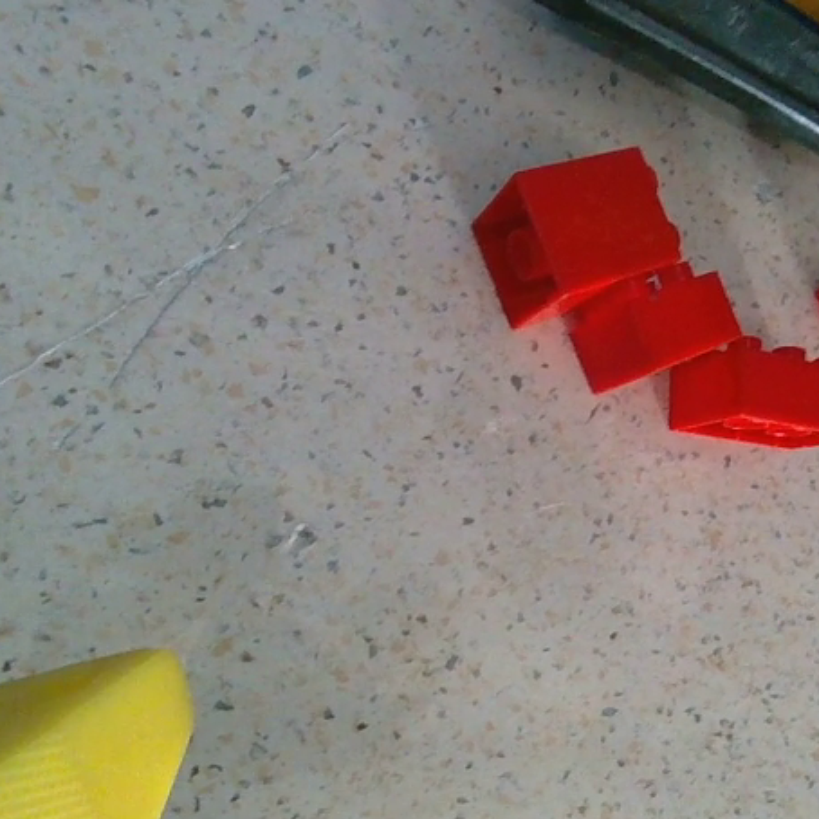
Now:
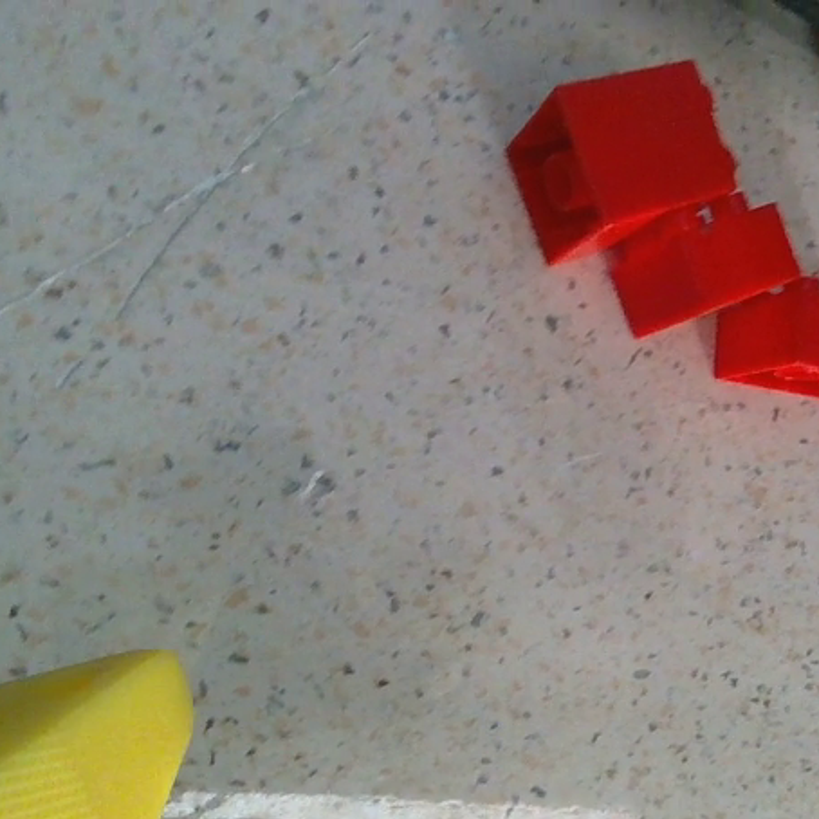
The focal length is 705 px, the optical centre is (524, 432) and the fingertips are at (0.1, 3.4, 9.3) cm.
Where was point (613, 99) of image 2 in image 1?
[567, 181]
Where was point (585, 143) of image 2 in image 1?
[542, 221]
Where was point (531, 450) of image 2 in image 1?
[499, 500]
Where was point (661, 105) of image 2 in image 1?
[610, 186]
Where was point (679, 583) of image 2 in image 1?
[642, 623]
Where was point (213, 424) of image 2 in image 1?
[201, 483]
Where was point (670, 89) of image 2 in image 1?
[618, 172]
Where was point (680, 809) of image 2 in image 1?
out of view
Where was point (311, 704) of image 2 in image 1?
[292, 749]
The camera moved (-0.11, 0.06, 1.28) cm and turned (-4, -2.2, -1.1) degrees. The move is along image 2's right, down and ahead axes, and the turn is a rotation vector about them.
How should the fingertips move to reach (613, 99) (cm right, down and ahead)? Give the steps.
Match in image 1: (567, 181)
Lens distortion: small, but the shift is too small to rely on once the turn is undone
Estimated depth ≈ 15.2 cm
Right of the camera = (x - centre x) · depth / focal length = (613 - 524) · 15.2 / 705 = 1.9 cm
Down from the camera = (y - centre y) · depth / focal length = (99 - 432) · 15.2 / 705 = -7.2 cm
From the fingertips = (right, down, depth) - fingertips = (1.9, -7.2, 15.2) - (0.1, 3.4, 9.3) = (1.8, -10.6, 5.9) cm
Between the fingers? no
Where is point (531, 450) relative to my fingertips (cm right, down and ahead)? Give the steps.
Match in image 1: (499, 500)
Lens distortion: small
With the camera's turn undone = (499, 500) rotated by (4, 2.2, 1.1) degrees = (525, 450)
Parallax in x = 525 - 531 = -6 px, too small to triangulate
Estimated depth ≈ 17.3 cm
Right of the camera = (x - centre x) · depth / focal length = (531 - 524) · 17.3 / 705 = 0.2 cm
Down from the camera = (y - centre y) · depth / focal length = (450 - 432) · 17.3 / 705 = 0.4 cm
From the fingertips = (right, down, depth) - fingertips = (0.2, 0.4, 17.3) - (0.1, 3.4, 9.3) = (0.1, -3.0, 8.0) cm
Between the fingers? no
